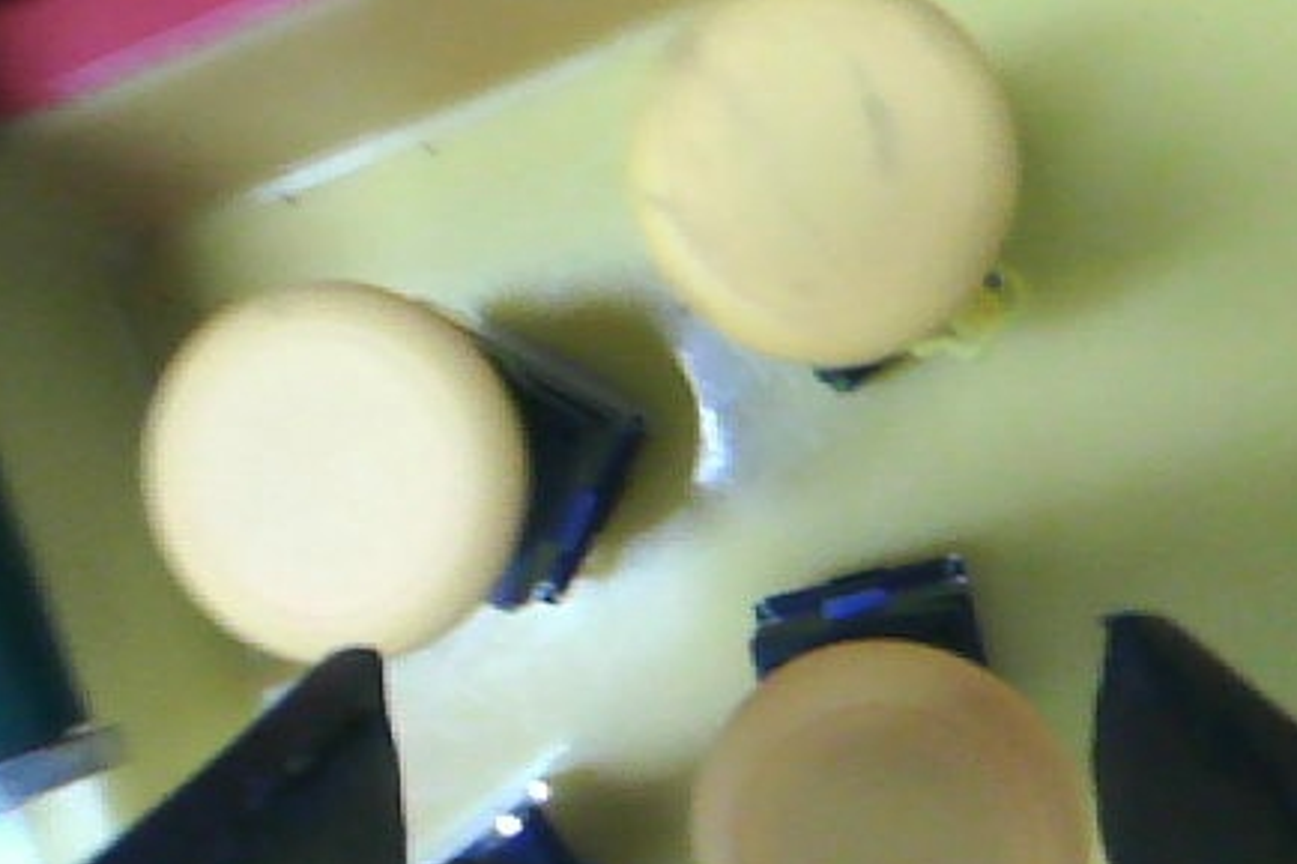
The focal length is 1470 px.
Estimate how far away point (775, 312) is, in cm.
14.4
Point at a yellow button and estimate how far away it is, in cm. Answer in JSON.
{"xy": [333, 437], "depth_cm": 14.5}
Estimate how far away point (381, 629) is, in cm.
14.6
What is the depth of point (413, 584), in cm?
14.5
